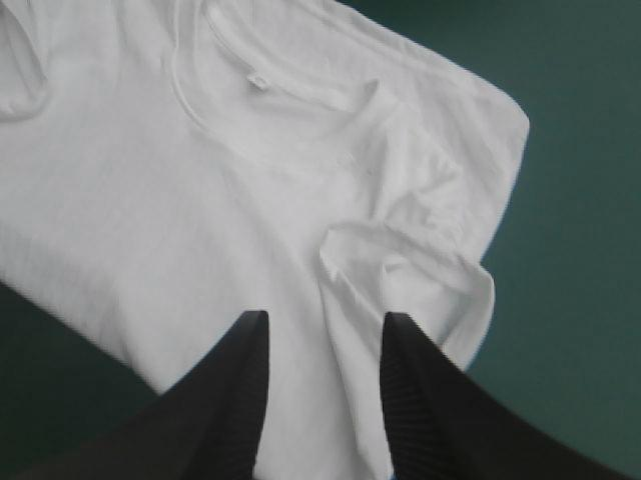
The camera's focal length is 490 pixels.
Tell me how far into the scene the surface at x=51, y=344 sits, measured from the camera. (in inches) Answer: The surface at x=51, y=344 sits about 12.6 inches away.
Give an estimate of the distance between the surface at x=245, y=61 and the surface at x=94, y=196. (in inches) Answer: Around 5.9 inches.
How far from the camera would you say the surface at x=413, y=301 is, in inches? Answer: 12.8 inches.
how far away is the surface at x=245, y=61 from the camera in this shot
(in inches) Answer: I'd say 15.0 inches.
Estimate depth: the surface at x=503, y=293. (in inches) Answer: Close to 12.9 inches.
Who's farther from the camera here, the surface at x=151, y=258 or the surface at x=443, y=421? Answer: The surface at x=151, y=258 is deeper.
